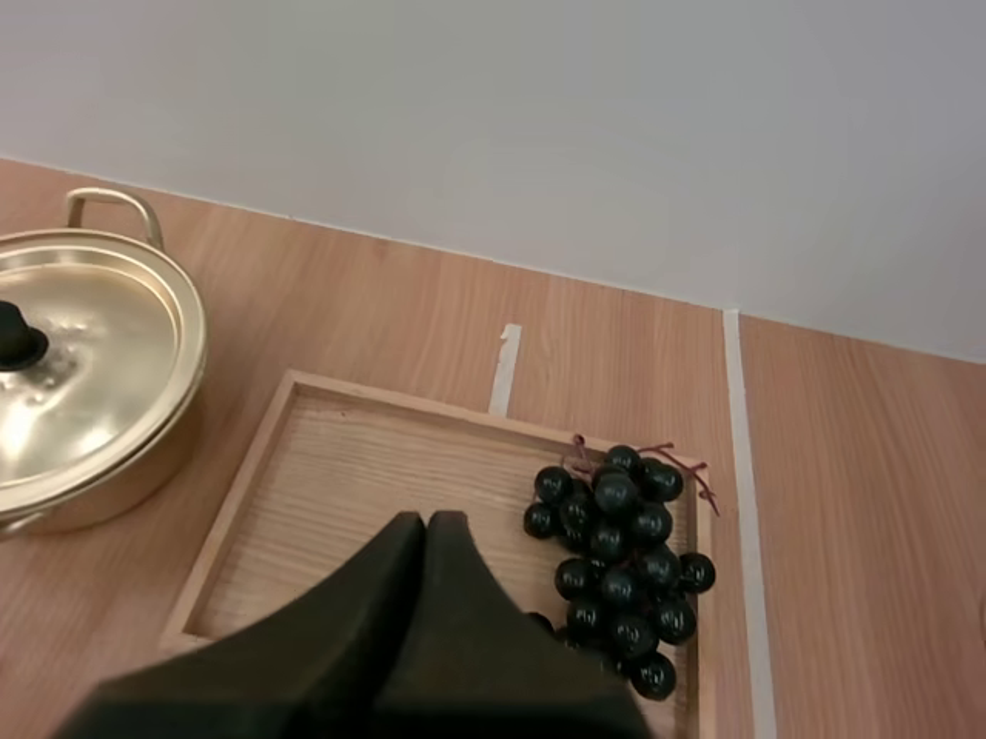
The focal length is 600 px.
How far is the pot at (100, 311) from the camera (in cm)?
33.0
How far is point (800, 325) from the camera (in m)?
0.464
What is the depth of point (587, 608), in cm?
28.3
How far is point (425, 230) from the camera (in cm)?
45.2
